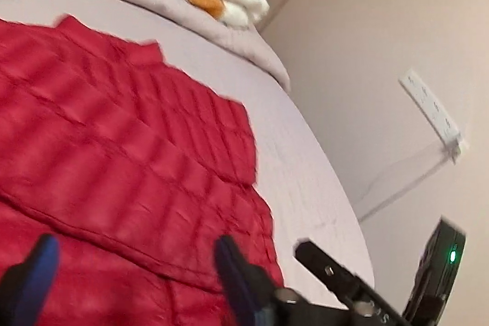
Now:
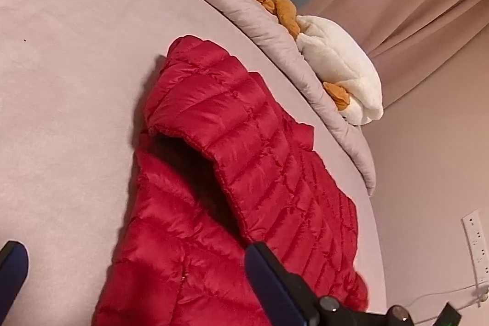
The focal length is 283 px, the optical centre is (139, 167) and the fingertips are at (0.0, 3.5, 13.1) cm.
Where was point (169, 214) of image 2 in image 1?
out of view
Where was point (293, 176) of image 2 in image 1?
[86, 104]
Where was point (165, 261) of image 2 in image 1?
out of view
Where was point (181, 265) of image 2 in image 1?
out of view
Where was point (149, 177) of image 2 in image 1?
out of view
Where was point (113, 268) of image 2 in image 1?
out of view
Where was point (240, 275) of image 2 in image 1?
[16, 238]
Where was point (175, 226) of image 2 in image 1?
out of view
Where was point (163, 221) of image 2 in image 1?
out of view
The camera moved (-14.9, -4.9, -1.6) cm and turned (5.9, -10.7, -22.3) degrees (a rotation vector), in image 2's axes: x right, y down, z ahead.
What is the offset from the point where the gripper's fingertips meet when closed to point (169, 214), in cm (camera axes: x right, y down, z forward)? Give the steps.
Match in image 1: out of view, so can't triangulate
Depth by eye ~ 20.4 cm
Right of the camera = (x - centre x) * depth / focal length = (169 - 139) * 20.4 / 283 = 2.2 cm
Down from the camera = (y - centre y) * depth / focal length = (214 - 167) * 20.4 / 283 = 3.4 cm
From the fingertips = (right, down, depth) - fingertips = (2.2, 3.4, 20.4) - (0.0, 3.5, 13.1) = (2.2, -0.1, 7.3) cm
Between the fingers? no
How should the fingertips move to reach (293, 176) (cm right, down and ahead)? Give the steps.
Match in image 1: (86, 104)
Lens distortion: too large to triangulate
Depth by eye ~ 27.2 cm
Right of the camera ~ 16.5 cm
Down from the camera ~ 1.0 cm
From the fingertips = (right, down, depth) - fingertips = (16.5, 1.0, 27.2) - (0.0, 3.5, 13.1) = (16.5, -2.5, 14.1) cm
Between the fingers? no
